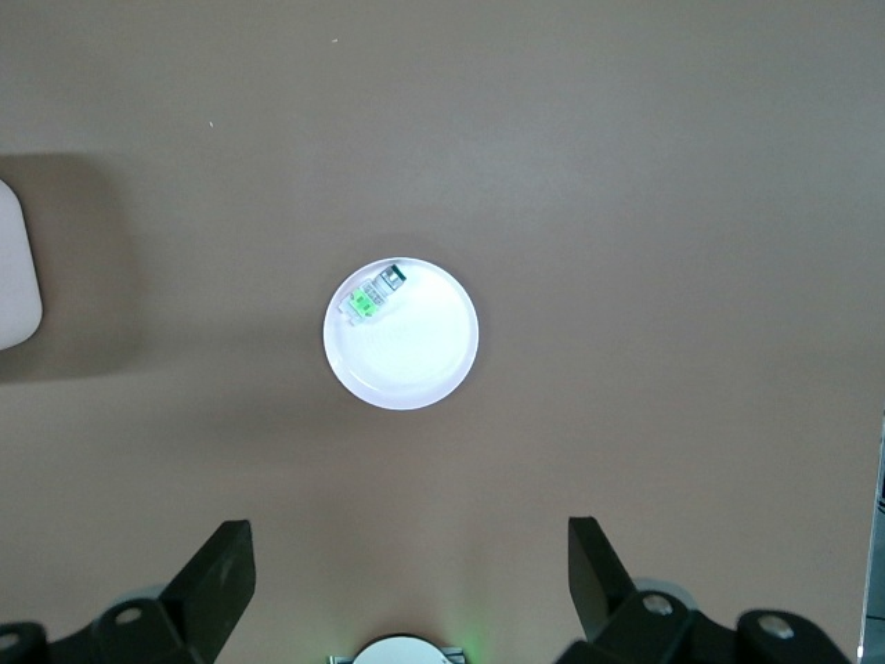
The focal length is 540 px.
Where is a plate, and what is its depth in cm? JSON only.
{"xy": [410, 353], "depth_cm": 65.6}
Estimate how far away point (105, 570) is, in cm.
68.9
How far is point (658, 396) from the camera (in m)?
0.690
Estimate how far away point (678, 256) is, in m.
0.659
